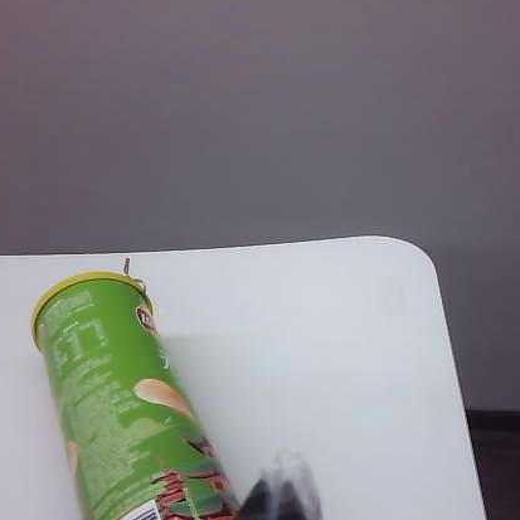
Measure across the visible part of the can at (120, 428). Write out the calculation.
Physical span ≈ 6.1 cm
Opposite edges: (66, 443), (193, 409)
Span in the image = sqrt((193 - 66)^2 + (443 - 409)^2) = 131 px
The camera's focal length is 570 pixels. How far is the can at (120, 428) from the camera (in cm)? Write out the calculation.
Depth = focal length * physical span / span in the image = 570 * 6.1 / 131 = 26.5 cm
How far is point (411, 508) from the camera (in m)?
0.299
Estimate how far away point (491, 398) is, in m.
1.101
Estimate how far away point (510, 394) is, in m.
1.088
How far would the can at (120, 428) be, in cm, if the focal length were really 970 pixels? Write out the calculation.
Depth = focal length * physical span / span in the image = 970 * 6.1 / 131 = 45.2 cm
